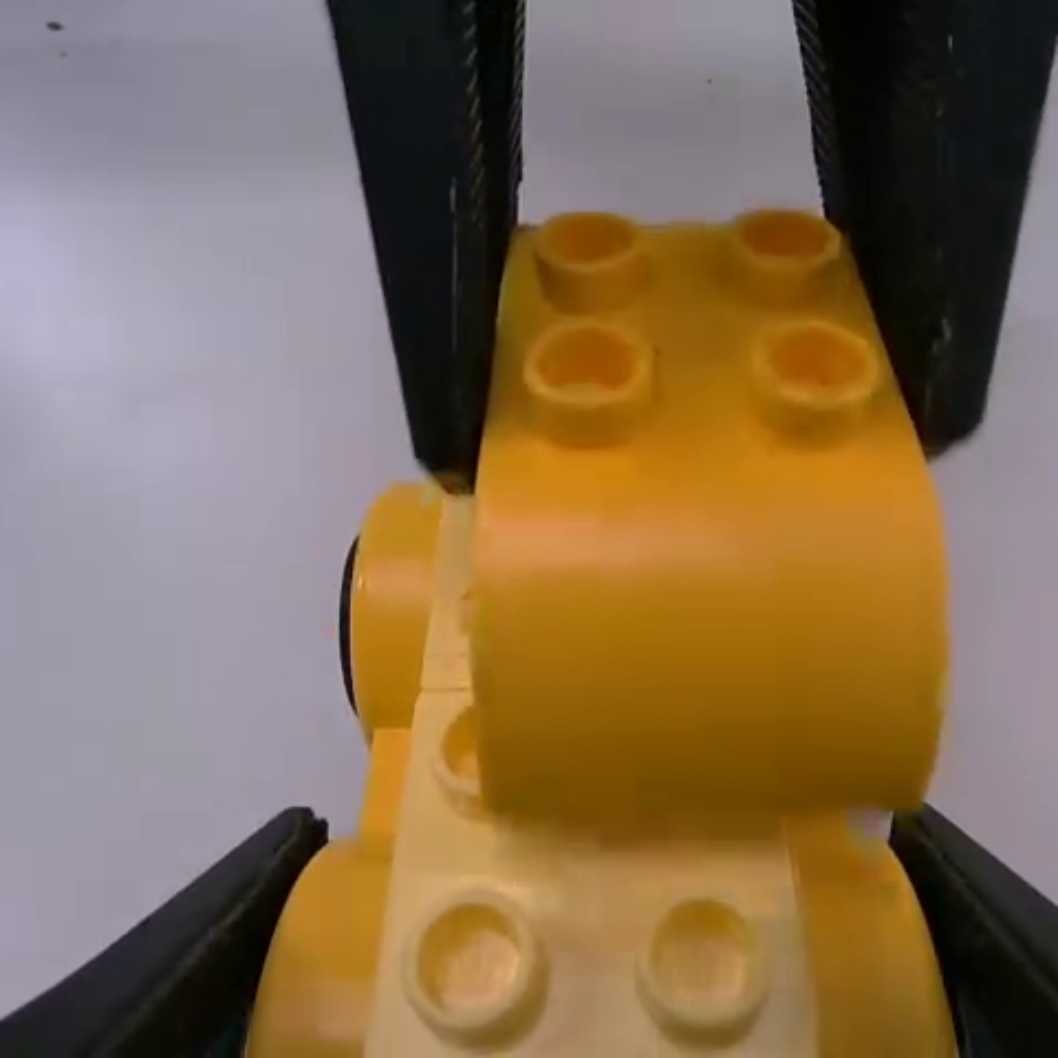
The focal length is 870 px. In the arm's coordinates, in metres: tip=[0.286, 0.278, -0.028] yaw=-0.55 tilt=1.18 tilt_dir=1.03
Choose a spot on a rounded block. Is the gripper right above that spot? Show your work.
Rounded block: at (706, 532)
Where the gripper would land: (608, 856)
Offset right in the picture ≈ 0.008 m
Offset up in the picture ≈ 0.002 m
Picture right, in the arm's axes = (cos(yaw), sin(yaw)) = (cos(-0.55), sin(-0.55)) = (0.853, -0.523)
Picture up, in the arm's axes = (-sin(yaw), cos(yaw)) = (0.523, 0.853)
Move = offset right · picture right + offset up · picture up = 0.008 · (0.853, -0.523) + 0.002 · (0.523, 0.853) = (0.008, -0.002) m
Target = tip + move = (0.286, 0.278) + (0.008, -0.002) = (0.294, 0.276) m
Length of the move = √(0.008² + (-0.002)²) = 0.008 m
Lined up (within 0.02 m)? 0.008 < 0.02, so yes
